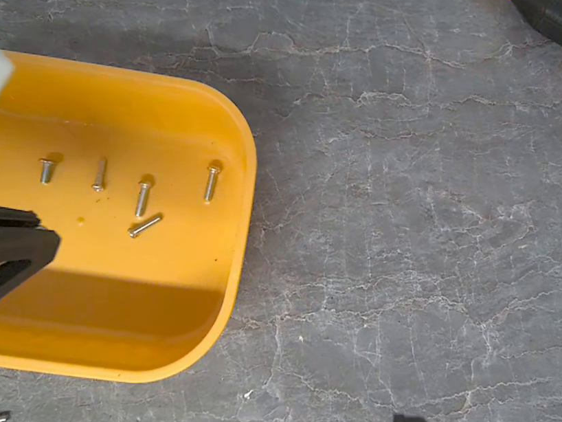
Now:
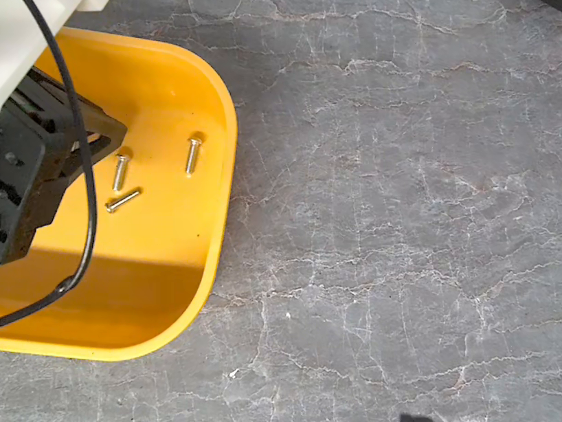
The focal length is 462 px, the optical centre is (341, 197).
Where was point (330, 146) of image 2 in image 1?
[343, 175]
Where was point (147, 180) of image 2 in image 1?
[168, 206]
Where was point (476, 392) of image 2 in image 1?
[482, 416]
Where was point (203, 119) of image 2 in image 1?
[221, 148]
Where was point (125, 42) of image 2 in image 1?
[146, 75]
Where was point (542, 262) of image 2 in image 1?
[546, 289]
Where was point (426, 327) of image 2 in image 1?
[433, 352]
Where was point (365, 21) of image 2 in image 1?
[377, 55]
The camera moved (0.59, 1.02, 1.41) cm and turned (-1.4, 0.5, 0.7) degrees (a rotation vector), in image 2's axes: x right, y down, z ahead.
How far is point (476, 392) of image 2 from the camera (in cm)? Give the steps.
In image 1: (482, 416)
Lens distortion: small, but non-square pixels can throw off triangulation
Estimated depth ~ 31.4 cm
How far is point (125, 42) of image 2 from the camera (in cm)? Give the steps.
In image 1: (146, 75)
Lens distortion: small, but non-square pixels can throw off triangulation
Estimated depth ~ 26.8 cm
